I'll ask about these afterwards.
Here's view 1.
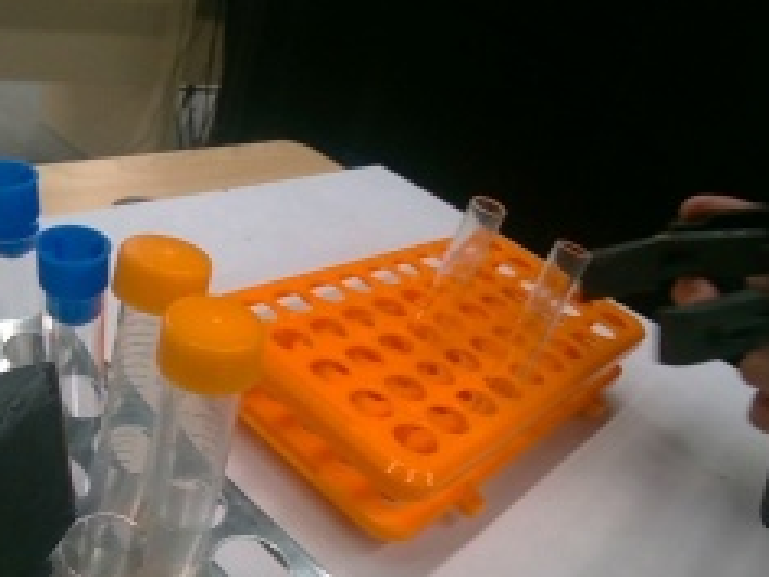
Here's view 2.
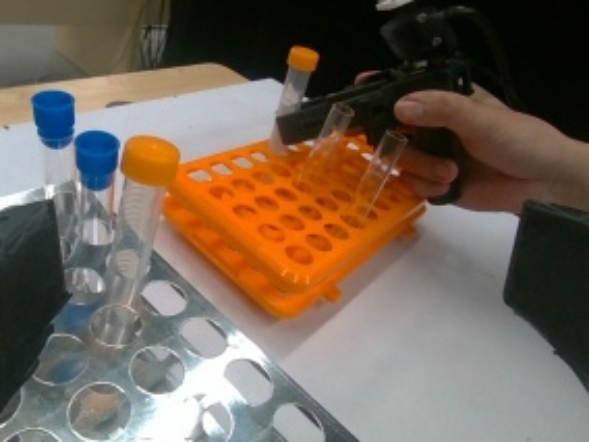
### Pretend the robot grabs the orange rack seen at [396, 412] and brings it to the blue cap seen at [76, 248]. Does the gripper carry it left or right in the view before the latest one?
left

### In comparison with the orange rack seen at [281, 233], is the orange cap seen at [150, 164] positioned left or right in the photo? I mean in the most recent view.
left

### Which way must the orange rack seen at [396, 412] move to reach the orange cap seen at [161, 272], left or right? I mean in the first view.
left

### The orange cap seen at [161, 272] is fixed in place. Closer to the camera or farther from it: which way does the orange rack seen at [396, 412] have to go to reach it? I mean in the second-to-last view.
closer

